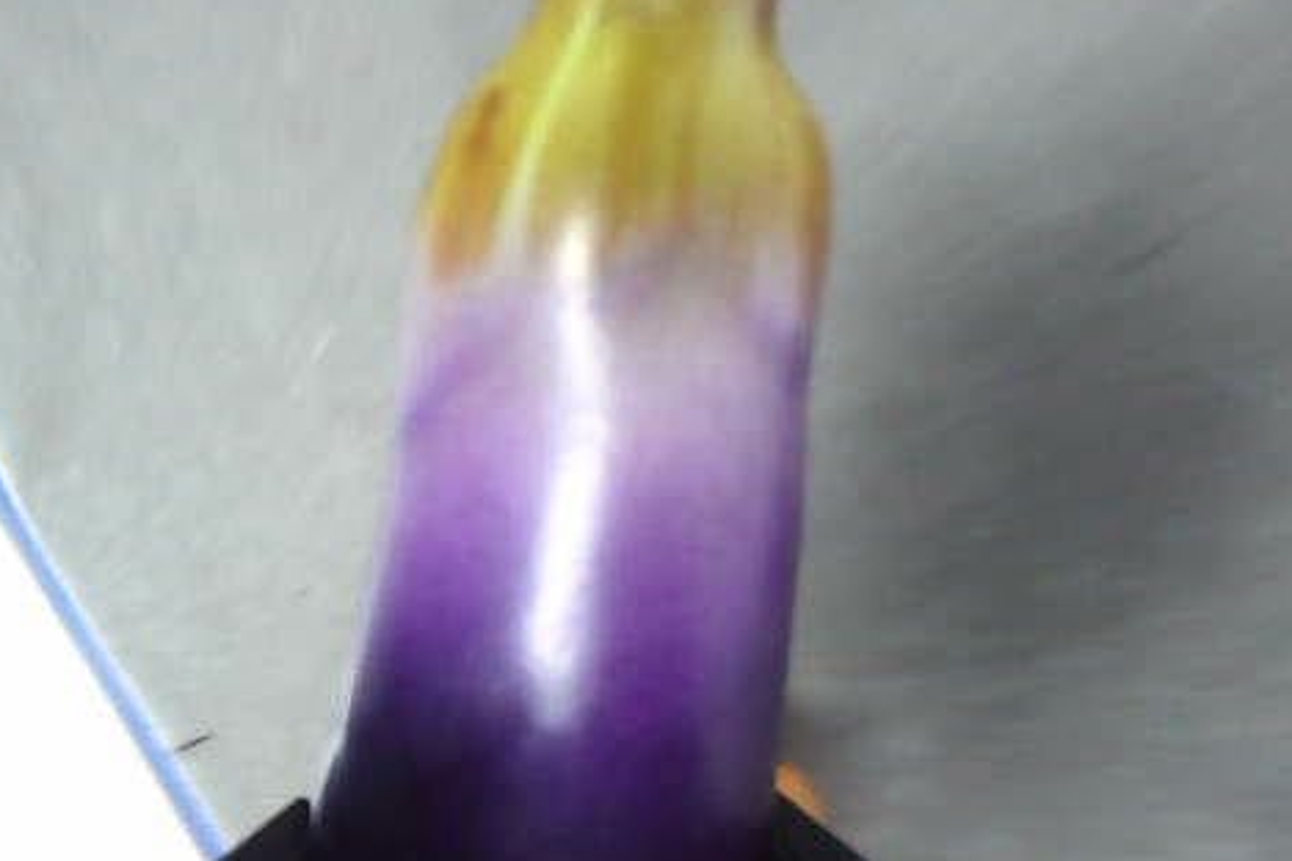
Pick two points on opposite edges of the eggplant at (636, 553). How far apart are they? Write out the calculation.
Real size: about 3.2 cm
Endpoints: (394, 523), (794, 574)
Apparent size = sqrt((794 - 394)^2 + (574 - 523)^2) = 403 px
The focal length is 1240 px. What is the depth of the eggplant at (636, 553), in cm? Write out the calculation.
Distance = focal length * real size / apparent size = 1240 * 3.2 / 403 = 9.8 cm
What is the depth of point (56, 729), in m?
0.30
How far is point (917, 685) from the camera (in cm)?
29.7
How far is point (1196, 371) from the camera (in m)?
0.28
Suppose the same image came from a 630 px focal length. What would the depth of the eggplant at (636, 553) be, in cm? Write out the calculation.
Distance = focal length * real size / apparent size = 630 * 3.2 / 403 = 5.0 cm
